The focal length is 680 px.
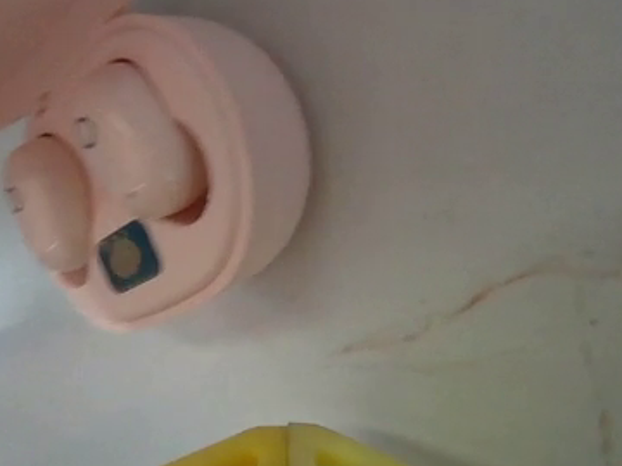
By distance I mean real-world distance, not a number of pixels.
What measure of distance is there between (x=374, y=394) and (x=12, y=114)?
73mm

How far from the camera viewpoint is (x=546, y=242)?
0.247 ft

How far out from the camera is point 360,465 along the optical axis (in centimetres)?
8.0

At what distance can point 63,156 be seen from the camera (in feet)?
0.334

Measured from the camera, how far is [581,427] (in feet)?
0.257

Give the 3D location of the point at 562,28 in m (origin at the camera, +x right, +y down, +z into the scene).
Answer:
(0.025, -0.021, 0.068)

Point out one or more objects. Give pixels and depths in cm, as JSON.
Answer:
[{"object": "pale pink earbud", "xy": [56, 199], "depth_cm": 10.2}]

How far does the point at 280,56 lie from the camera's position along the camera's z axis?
9.3cm

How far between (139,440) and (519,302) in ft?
0.323

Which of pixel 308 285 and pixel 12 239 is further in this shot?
pixel 12 239

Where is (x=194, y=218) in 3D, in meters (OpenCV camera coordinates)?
(-0.015, -0.002, 0.087)

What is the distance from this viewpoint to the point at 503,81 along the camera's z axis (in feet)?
0.242

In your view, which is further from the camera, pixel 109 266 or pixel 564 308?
pixel 109 266

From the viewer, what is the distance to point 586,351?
0.076m

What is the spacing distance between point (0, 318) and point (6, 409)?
0.108 ft

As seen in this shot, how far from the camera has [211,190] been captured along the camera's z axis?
0.269 ft

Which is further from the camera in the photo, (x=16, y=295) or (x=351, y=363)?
(x=16, y=295)
